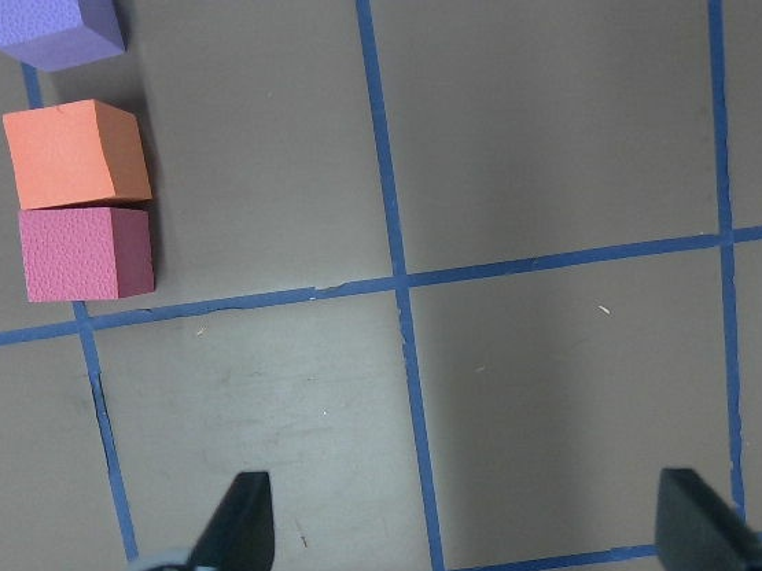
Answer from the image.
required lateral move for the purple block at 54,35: left
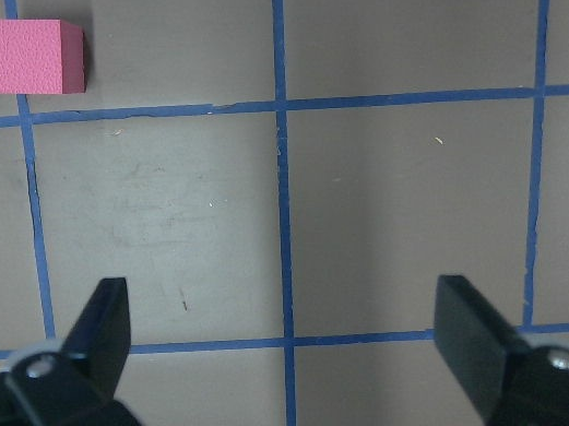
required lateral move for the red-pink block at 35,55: left
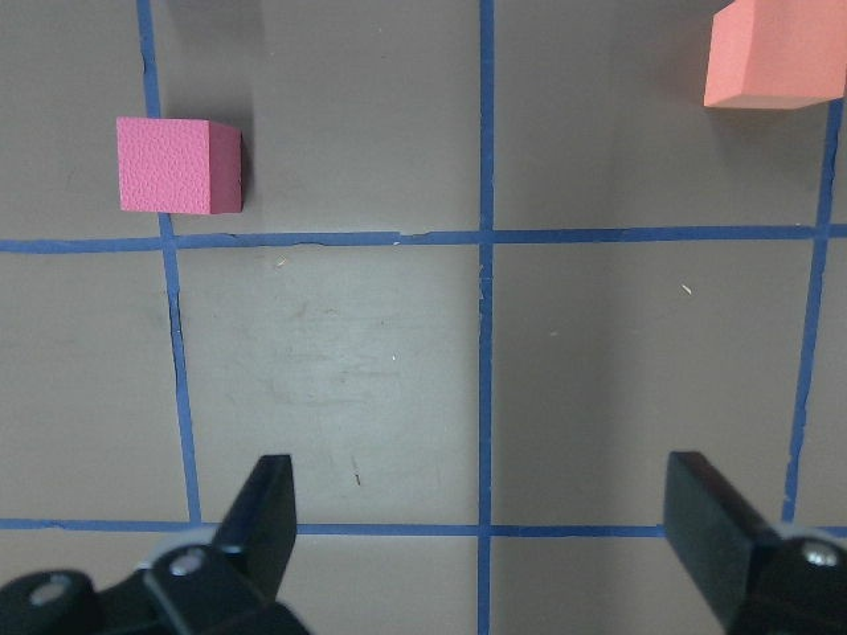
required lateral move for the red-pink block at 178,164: left
